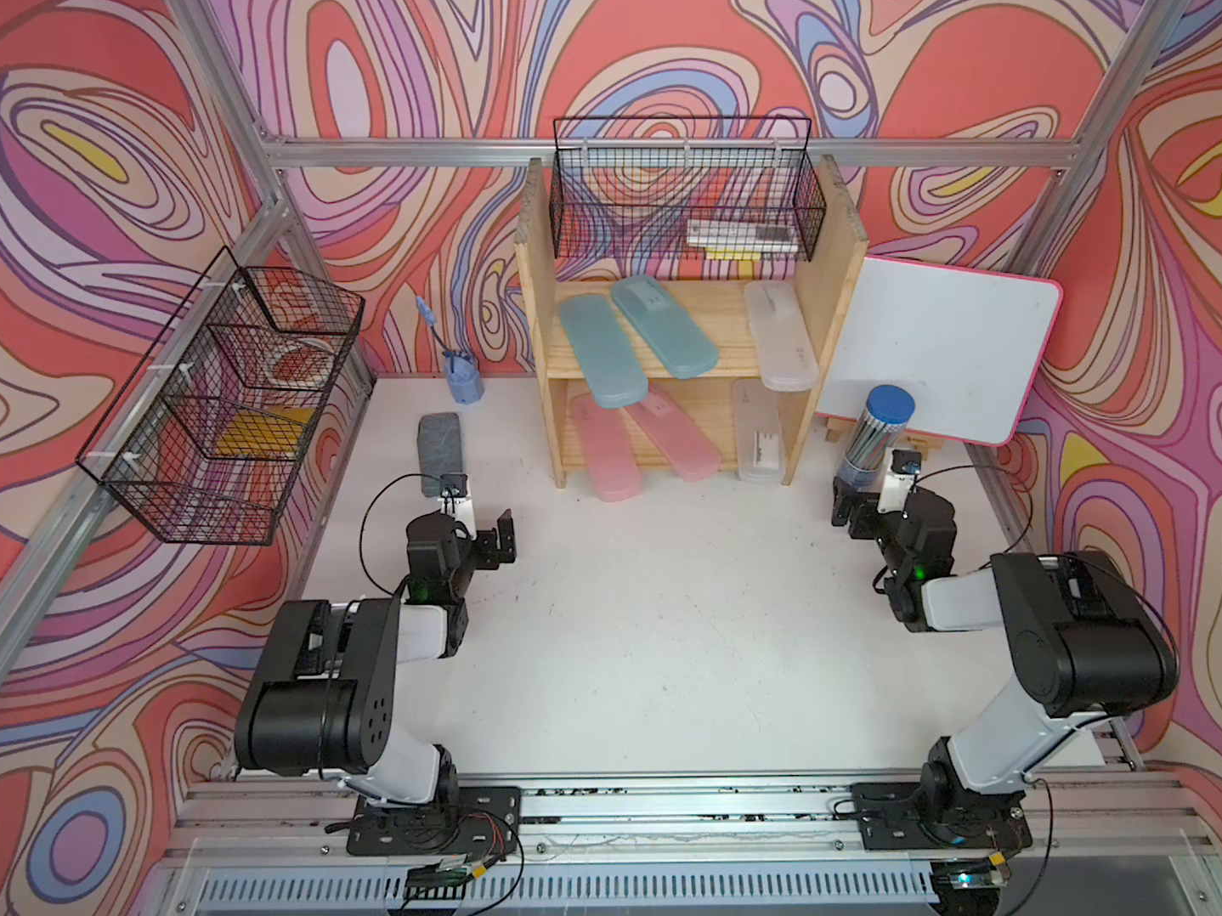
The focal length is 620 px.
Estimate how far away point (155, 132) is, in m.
0.733
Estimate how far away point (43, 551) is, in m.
0.570
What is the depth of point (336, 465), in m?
1.140
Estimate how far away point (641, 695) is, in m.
0.852
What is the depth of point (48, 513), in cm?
59.3
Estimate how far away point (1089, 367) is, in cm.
91.5
